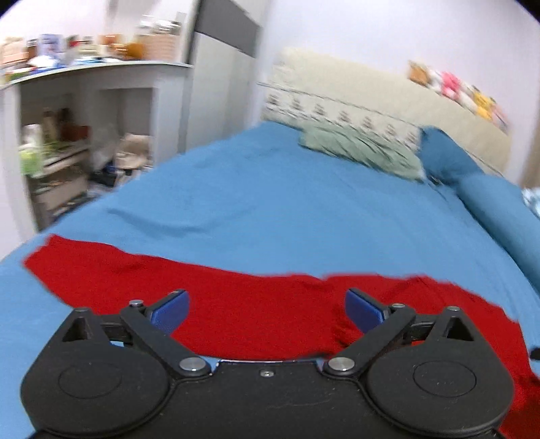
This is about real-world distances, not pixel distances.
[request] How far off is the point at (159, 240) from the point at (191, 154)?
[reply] 16.7 in
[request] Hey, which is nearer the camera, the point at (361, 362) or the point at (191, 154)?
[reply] the point at (361, 362)
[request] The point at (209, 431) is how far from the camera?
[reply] 1.5 in
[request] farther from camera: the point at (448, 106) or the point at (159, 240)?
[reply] the point at (448, 106)
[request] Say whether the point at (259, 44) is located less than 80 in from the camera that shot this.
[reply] yes
